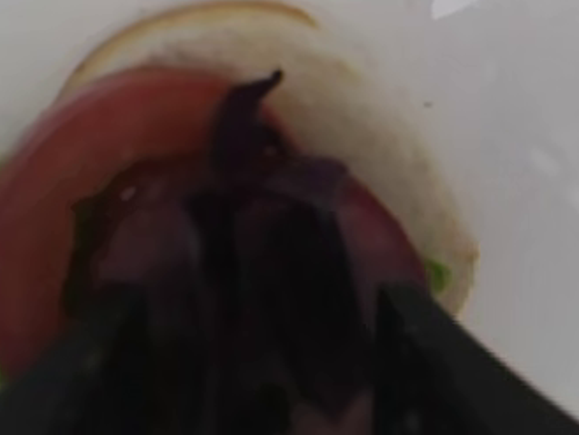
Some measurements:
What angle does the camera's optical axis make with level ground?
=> about 62 deg
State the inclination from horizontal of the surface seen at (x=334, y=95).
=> about 26 deg
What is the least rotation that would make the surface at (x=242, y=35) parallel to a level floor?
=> about 33 deg
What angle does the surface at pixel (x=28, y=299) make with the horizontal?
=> about 5 deg
